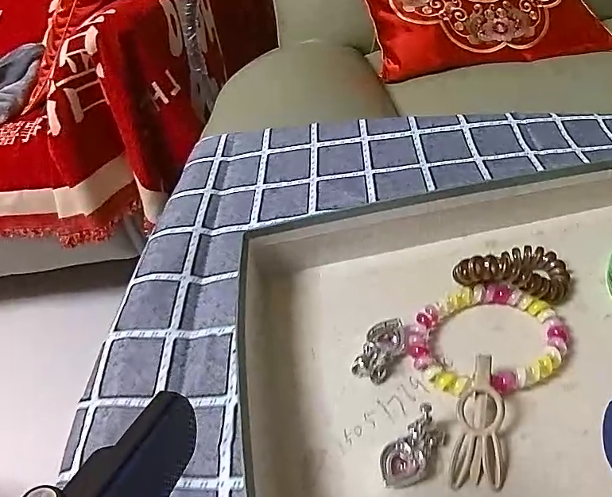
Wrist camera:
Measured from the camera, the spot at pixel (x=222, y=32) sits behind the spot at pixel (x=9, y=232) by 0.20 m.
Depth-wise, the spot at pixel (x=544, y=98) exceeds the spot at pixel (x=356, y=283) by 0.31 m.
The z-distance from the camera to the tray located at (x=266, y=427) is 0.20 m.
